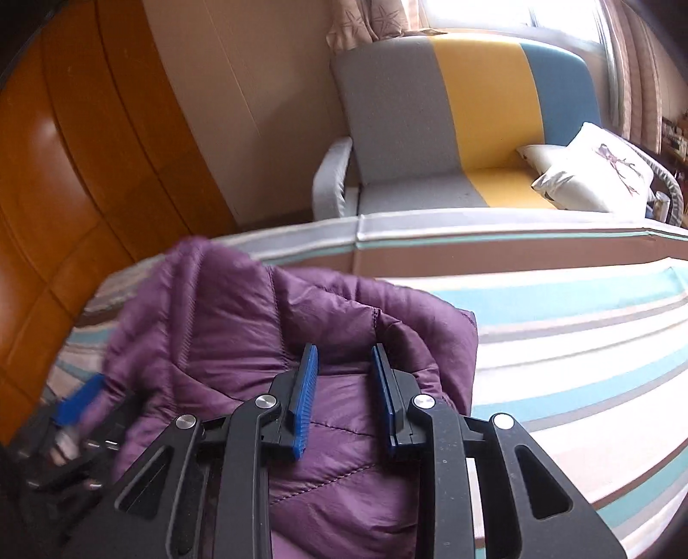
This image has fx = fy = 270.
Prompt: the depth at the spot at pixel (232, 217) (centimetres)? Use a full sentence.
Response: The camera sees the spot at pixel (232, 217) at a depth of 162 centimetres.

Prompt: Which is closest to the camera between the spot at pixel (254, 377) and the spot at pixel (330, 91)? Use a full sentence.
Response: Out of the spot at pixel (254, 377) and the spot at pixel (330, 91), closest to the camera is the spot at pixel (254, 377).

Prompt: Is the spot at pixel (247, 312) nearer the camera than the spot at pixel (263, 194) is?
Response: yes

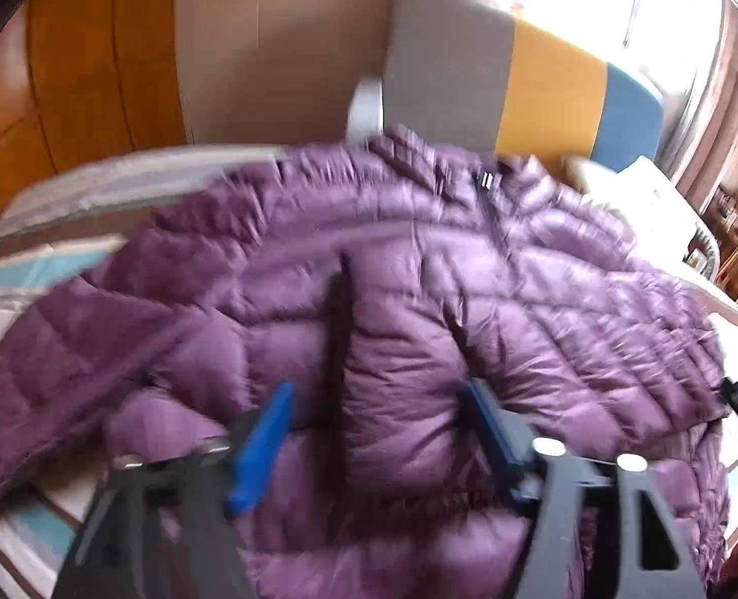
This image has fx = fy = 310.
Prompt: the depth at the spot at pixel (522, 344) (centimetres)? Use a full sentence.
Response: The camera sees the spot at pixel (522, 344) at a depth of 15 centimetres.

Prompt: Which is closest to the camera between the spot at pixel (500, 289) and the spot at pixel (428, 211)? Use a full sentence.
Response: Out of the spot at pixel (500, 289) and the spot at pixel (428, 211), closest to the camera is the spot at pixel (500, 289).

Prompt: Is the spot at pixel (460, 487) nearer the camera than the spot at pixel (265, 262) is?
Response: yes

